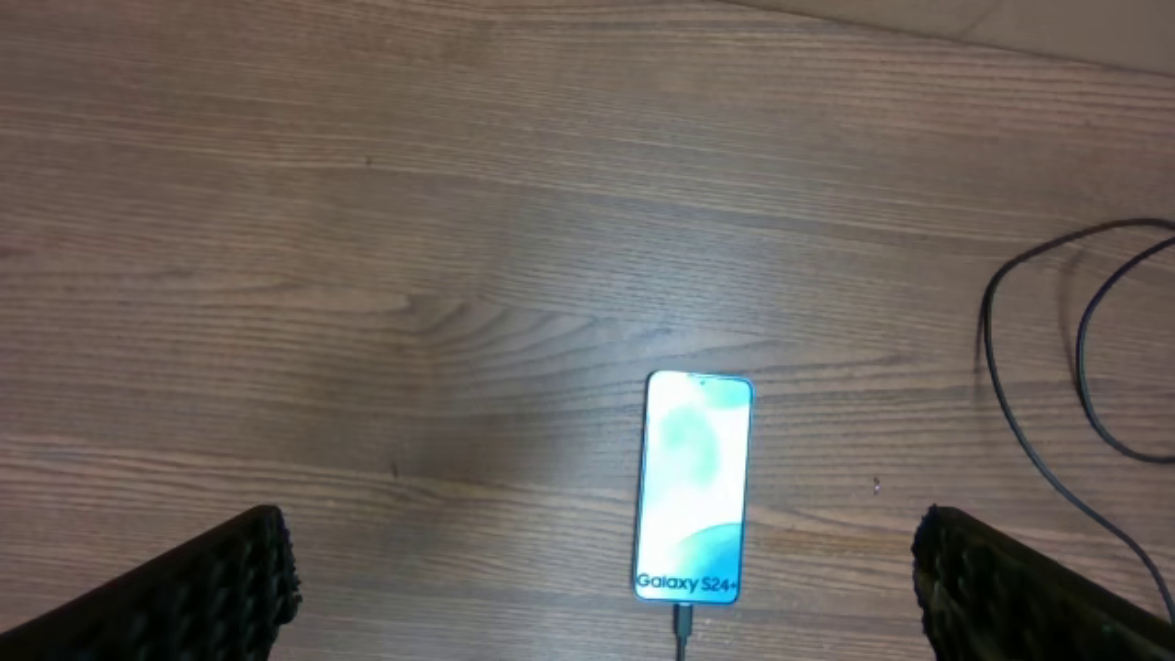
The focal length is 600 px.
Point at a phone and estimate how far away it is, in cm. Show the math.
Position in the image: (691, 502)
Endpoints: (685, 603), (700, 376)
Span in the image = √((700 - 685)² + (603 - 376)²) = 227 px
Physical span ≈ 15.7 cm
Depth = focal length · physical span / span in the image = 600 · 15.7 / 227 = 41.5 cm
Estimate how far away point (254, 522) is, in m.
0.085
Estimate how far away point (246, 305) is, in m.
0.404
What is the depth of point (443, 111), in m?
0.428
